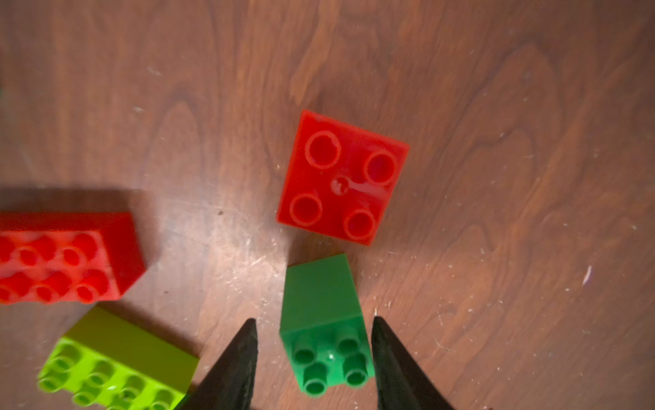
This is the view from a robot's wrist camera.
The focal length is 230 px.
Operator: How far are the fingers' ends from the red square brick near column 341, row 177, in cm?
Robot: Approx. 6.3 cm
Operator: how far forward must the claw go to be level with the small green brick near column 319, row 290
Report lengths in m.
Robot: Approx. 0.008 m
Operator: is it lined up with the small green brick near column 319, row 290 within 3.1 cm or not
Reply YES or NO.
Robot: YES
